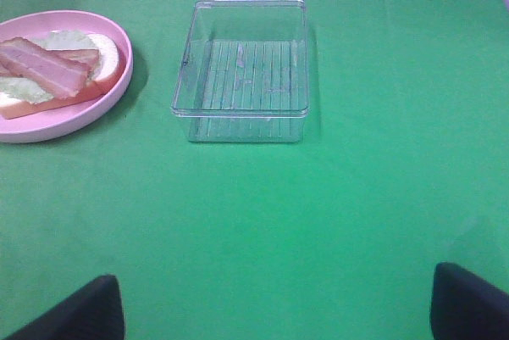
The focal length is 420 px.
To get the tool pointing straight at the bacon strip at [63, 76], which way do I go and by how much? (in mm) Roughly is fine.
Left 217 mm / up 20 mm.
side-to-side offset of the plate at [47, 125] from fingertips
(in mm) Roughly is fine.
Left 215 mm.
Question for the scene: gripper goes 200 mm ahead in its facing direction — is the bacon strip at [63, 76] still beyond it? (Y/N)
Y.
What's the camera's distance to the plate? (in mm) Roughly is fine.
424 mm.
